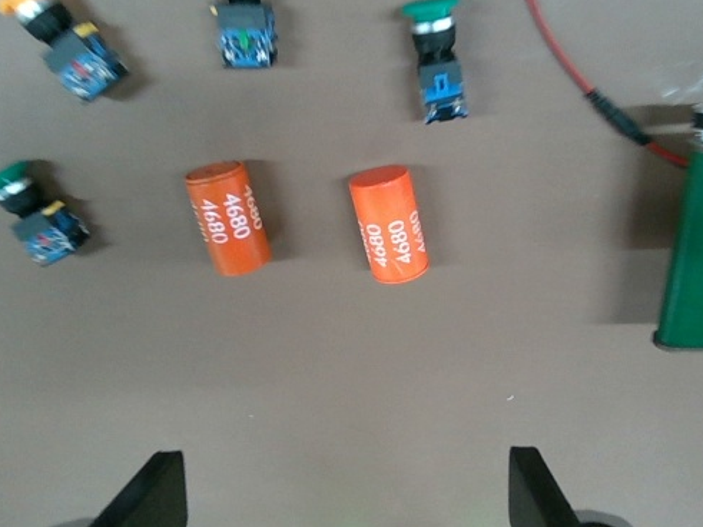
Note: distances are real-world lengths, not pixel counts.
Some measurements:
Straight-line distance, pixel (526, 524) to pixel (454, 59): 31 cm.
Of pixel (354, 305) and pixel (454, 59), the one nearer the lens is pixel (454, 59).
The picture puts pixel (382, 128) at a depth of 42 cm.
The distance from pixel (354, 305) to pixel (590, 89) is 25 cm.
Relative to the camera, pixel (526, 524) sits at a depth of 13 cm.
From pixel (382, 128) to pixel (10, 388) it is 44 cm.
